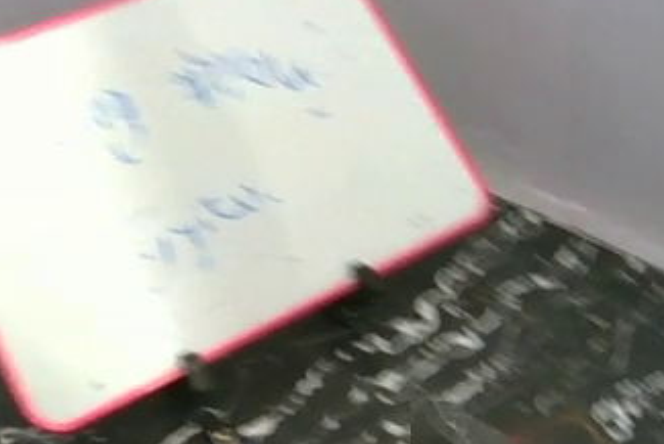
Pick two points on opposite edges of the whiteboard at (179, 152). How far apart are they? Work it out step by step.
True size ~ 29.0 cm
Opposite edges: (105, 5), (268, 330)
Apparent size = sqrt((268 - 105)**2 + (330 - 5)**2) = 364 px
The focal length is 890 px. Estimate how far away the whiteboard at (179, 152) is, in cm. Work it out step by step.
Depth = focal length * true size / apparent size = 890 * 29.0 / 364 = 70.9 cm
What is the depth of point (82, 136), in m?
0.676
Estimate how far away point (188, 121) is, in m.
0.698
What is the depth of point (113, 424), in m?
0.666
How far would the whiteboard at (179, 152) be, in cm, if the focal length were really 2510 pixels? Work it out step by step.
Depth = focal length * true size / apparent size = 2510 * 29.0 / 364 = 200.0 cm
